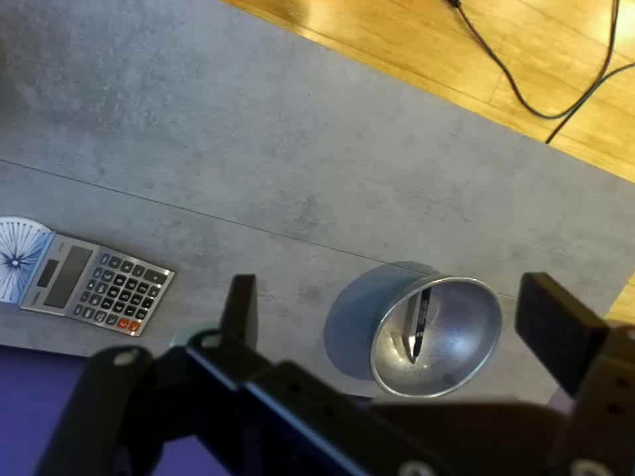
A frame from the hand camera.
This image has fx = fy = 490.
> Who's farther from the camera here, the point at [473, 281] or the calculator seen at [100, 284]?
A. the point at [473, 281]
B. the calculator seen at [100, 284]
A.
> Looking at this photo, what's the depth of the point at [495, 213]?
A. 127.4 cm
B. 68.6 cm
B.
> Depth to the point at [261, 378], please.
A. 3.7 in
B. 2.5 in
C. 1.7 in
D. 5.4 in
A.
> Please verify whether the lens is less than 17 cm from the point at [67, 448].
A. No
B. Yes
B.
